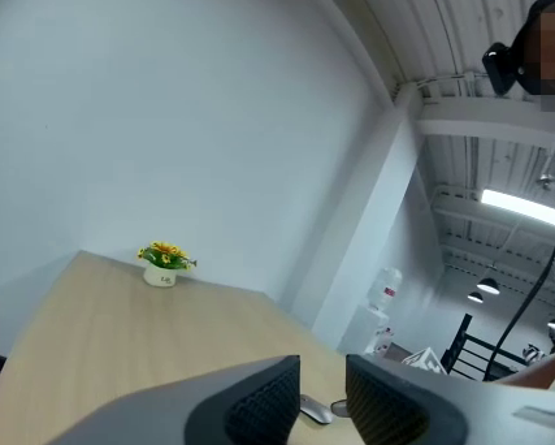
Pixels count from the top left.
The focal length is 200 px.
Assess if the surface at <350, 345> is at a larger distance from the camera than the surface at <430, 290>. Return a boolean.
false

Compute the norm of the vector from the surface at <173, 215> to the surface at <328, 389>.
0.92 m or so.

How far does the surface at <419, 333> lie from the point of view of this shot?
It's 3.41 m away.

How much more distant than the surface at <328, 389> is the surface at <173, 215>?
Depth difference is 0.46 m.

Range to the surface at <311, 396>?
That's 0.39 m.

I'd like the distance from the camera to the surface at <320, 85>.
Somewhere near 1.23 m.

